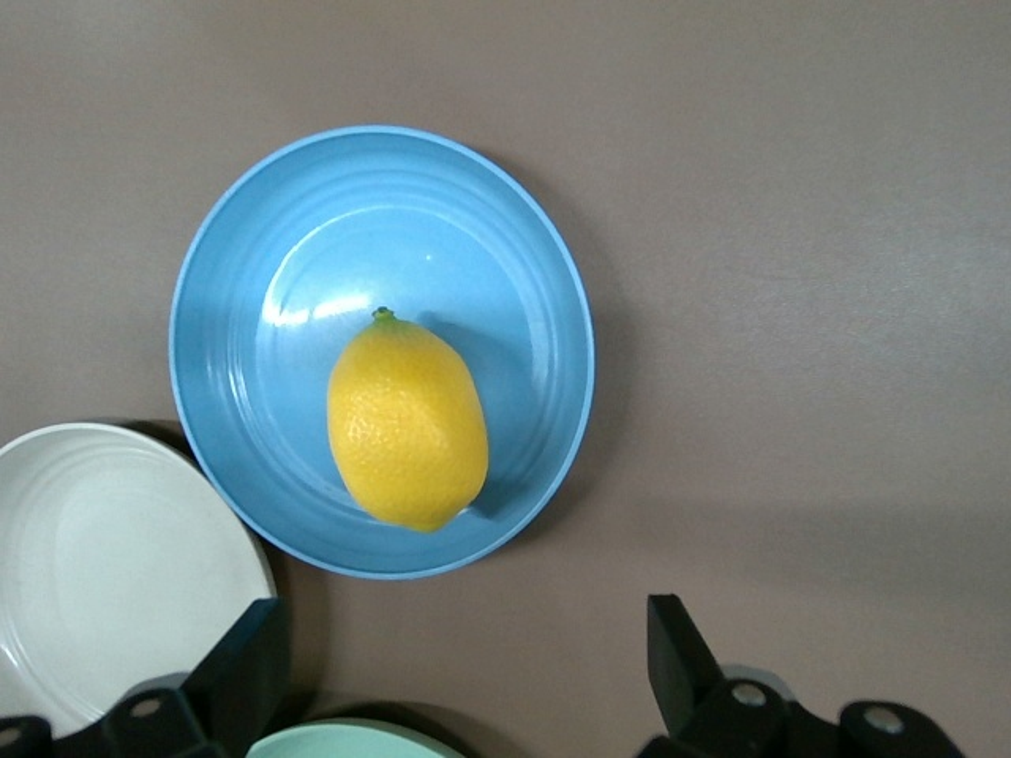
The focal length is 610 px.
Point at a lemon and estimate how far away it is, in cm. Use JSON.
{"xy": [405, 419], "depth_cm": 22.5}
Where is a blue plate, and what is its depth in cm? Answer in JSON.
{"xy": [359, 220], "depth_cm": 28.0}
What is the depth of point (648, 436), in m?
0.270
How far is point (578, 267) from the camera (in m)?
0.269
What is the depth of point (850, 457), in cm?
25.5
